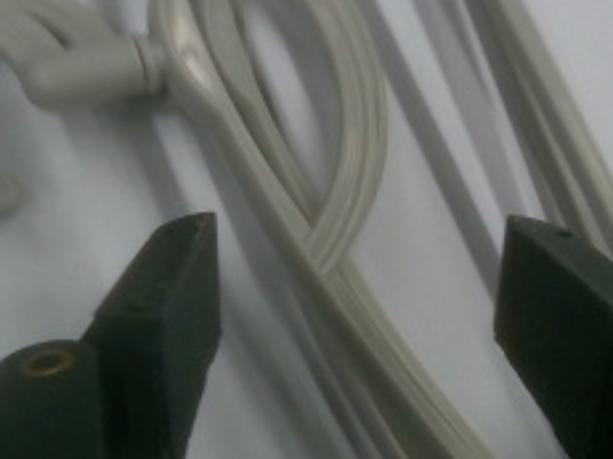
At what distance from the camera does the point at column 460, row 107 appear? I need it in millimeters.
Close to 199 millimeters.
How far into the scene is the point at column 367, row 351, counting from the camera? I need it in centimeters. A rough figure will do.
15 centimeters or so.
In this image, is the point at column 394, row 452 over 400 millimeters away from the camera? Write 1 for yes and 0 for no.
0
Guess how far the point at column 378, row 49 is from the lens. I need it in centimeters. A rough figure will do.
Approximately 19 centimeters.
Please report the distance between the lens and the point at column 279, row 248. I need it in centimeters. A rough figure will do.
Estimated at 15 centimeters.
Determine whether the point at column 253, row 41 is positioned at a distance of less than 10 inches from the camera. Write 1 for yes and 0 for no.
1
